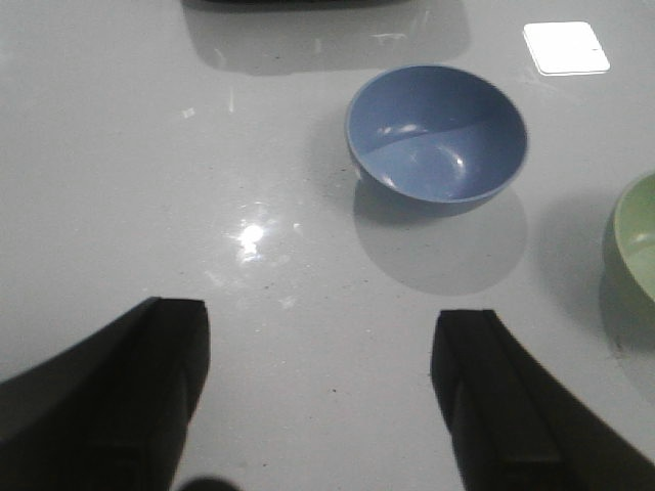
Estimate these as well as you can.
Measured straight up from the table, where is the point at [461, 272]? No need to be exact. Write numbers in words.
zero centimetres
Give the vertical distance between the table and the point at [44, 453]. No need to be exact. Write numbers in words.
twenty-six centimetres
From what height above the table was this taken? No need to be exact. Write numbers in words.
thirty-three centimetres
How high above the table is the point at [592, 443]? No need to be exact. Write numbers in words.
twenty-five centimetres
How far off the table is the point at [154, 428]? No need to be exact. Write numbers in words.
twenty-five centimetres
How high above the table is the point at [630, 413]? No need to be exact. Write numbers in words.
zero centimetres
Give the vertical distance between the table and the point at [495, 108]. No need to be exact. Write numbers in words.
four centimetres
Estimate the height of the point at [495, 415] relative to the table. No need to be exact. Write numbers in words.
twenty-five centimetres
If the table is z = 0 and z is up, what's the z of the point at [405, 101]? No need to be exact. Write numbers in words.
three centimetres
